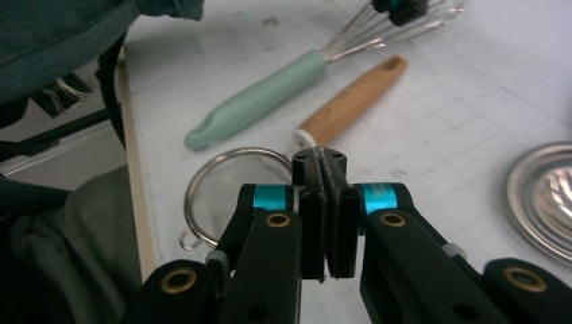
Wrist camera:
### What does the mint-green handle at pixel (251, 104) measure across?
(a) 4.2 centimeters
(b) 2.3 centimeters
(b) 2.3 centimeters

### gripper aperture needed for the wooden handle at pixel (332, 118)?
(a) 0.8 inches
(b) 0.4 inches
(a) 0.8 inches

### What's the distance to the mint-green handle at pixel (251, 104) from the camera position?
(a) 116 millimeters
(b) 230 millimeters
(b) 230 millimeters

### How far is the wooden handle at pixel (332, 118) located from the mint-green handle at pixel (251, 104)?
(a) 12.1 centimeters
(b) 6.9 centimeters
(b) 6.9 centimeters

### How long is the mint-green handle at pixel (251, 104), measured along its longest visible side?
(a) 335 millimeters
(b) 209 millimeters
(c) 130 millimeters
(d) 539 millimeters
(c) 130 millimeters

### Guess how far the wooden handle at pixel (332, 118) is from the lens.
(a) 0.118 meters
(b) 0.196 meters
(b) 0.196 meters

